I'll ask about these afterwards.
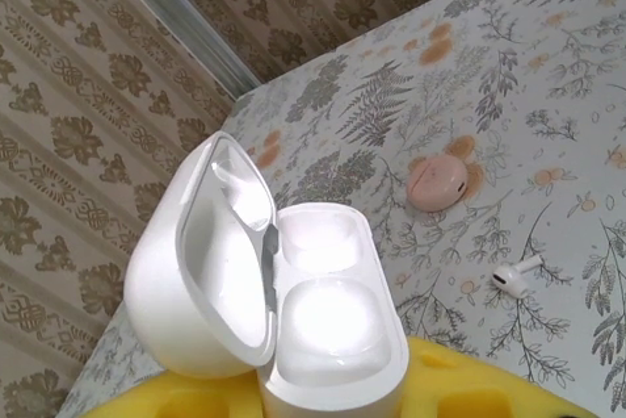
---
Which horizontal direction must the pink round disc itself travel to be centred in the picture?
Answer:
left
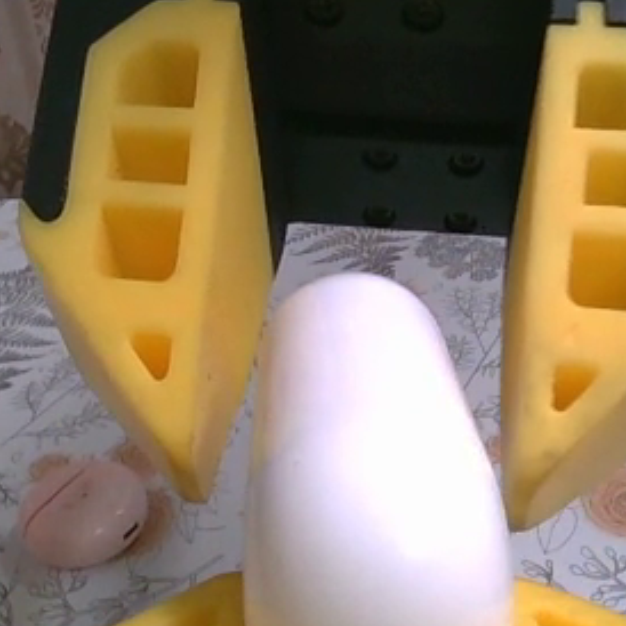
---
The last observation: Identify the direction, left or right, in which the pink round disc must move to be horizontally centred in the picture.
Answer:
right
